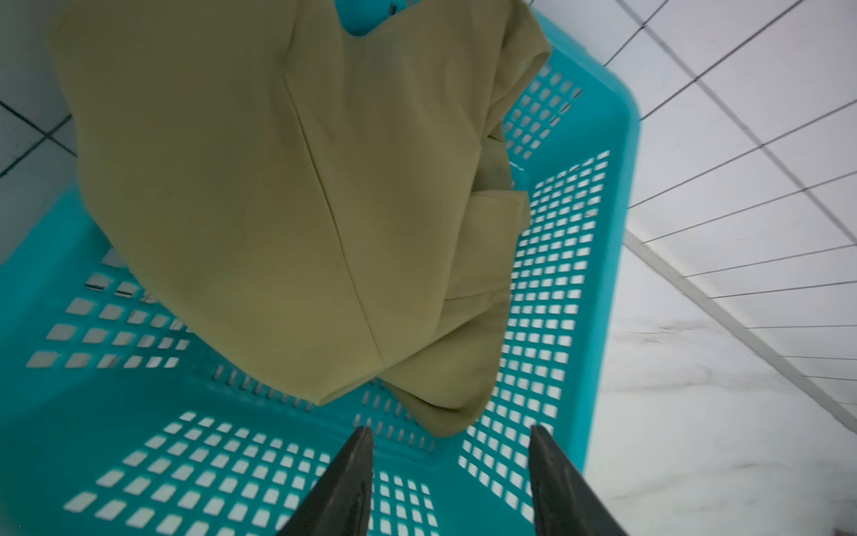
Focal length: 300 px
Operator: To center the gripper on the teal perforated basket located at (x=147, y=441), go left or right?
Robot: Looks like left.
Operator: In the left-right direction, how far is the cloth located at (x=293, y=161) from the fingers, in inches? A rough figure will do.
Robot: Something like 3 inches to the left.
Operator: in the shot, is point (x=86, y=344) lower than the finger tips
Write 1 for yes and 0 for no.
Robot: 0.
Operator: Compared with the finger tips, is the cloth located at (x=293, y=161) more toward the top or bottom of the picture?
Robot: The cloth located at (x=293, y=161) is closer to the top edge than the finger tips.
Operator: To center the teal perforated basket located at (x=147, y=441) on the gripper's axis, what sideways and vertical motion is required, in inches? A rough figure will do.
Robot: Shift 6 inches to the left and 2 inches down.
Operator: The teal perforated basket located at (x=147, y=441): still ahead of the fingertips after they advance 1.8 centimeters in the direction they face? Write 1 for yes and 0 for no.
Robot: 1
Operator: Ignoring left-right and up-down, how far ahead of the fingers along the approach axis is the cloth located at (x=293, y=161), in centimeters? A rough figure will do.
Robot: Around 10 centimeters to go.
